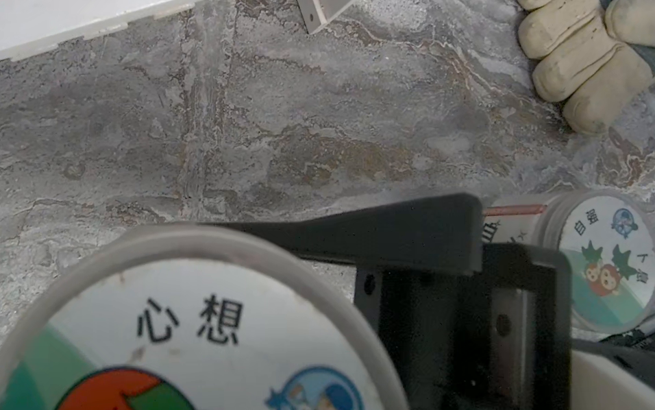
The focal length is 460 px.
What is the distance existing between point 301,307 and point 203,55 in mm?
277

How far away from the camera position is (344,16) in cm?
37.6

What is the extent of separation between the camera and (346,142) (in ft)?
1.219

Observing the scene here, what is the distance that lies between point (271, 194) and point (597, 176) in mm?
295

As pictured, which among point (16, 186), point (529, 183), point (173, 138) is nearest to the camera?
point (16, 186)

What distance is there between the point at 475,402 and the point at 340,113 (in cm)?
25.6

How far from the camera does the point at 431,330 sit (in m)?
0.147

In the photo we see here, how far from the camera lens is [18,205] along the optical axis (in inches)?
10.21

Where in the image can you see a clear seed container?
(186, 363)

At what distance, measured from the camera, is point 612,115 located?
0.467 meters

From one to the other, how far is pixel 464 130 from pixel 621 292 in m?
0.144

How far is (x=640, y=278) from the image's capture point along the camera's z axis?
1.176 feet

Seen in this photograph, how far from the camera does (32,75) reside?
0.265m

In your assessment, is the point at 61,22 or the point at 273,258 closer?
the point at 273,258

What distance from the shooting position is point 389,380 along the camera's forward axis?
0.298ft

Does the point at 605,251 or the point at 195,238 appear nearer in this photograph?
the point at 195,238

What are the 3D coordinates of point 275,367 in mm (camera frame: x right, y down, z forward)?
(-10, 27, 85)

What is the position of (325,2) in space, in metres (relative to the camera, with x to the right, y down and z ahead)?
(-0.004, -0.137, 0.339)
